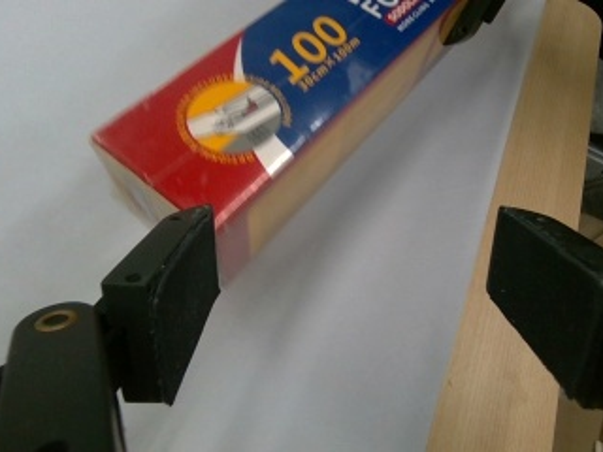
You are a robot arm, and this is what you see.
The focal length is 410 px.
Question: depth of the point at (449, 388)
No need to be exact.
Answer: 22 cm

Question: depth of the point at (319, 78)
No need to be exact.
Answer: 16 cm

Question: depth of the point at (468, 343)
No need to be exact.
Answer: 23 cm

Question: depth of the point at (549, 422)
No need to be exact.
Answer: 22 cm

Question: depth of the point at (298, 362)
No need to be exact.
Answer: 20 cm

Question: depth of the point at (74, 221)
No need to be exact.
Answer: 21 cm

